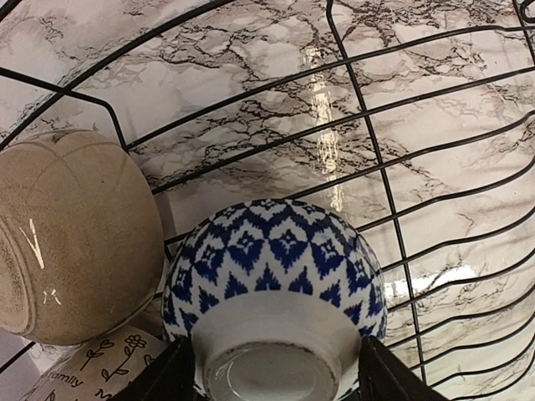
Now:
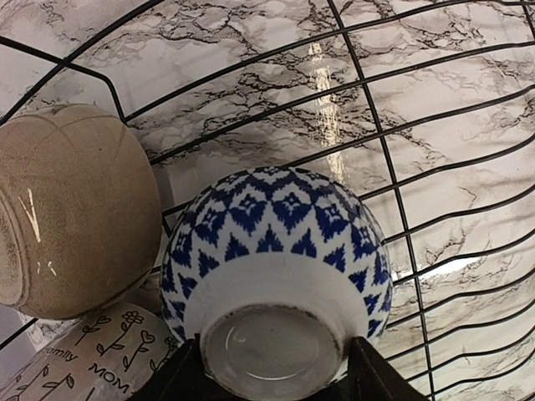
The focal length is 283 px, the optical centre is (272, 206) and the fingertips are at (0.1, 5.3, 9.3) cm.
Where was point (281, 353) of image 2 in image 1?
[281, 383]
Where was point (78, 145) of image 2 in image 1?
[81, 177]
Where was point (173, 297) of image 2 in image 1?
[175, 330]
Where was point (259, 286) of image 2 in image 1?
[259, 326]
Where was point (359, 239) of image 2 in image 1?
[354, 273]
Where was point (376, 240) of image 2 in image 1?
[371, 271]
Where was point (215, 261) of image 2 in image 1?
[215, 298]
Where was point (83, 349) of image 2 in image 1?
[88, 374]
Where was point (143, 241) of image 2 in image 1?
[145, 270]
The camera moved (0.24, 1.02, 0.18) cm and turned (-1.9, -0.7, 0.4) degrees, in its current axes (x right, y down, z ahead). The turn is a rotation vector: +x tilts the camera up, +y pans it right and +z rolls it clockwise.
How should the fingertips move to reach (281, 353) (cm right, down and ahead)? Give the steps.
In image 1: (281, 383)
Lens distortion: too large to triangulate
Estimated depth ≈ 8.6 cm
Right of the camera ≈ 0.3 cm
Down from the camera ≈ 5.0 cm
From the fingertips = (right, down, depth) - fingertips = (0.3, 5.0, 8.6) - (0.1, 5.3, 9.3) = (0.2, -0.3, -0.7) cm
Is that point where the fingertips would close? yes
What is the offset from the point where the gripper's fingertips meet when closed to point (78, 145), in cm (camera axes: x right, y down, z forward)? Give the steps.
In image 1: (81, 177)
Lens distortion: too large to triangulate
Estimated depth ≈ 9.3 cm
Right of the camera ≈ -7.8 cm
Down from the camera ≈ -2.4 cm
From the fingertips = (right, down, depth) - fingertips = (-7.8, -2.4, 9.3) - (0.1, 5.3, 9.3) = (-7.9, -7.7, 0.0) cm
Is that point where the fingertips would close? no
